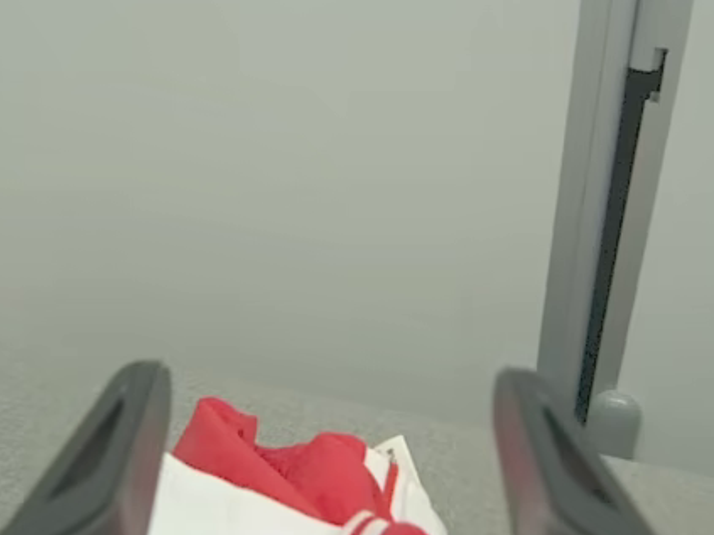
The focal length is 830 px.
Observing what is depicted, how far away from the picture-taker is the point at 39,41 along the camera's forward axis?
2.322 feet

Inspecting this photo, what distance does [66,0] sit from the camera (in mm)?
683

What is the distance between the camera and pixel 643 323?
0.609 meters

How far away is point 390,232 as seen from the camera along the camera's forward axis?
2.143ft

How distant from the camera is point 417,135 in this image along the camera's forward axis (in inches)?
24.26

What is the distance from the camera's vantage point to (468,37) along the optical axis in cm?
57.8

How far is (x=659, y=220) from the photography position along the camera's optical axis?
0.578m

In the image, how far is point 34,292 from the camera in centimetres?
82.3

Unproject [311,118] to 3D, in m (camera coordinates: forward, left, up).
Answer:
(0.643, 0.036, 0.113)

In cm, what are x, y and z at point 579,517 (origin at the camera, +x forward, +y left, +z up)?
(8.0, -2.2, -2.5)

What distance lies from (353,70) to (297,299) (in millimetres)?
199

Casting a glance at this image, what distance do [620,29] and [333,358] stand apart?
345 mm

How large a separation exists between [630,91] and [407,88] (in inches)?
6.00

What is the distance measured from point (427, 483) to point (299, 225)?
36.9cm

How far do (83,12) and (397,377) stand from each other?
1.290 feet

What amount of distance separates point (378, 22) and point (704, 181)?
0.247 metres

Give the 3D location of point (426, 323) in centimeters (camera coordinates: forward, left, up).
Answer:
(67.1, -5.5, -4.6)

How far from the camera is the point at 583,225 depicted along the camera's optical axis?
1.973ft
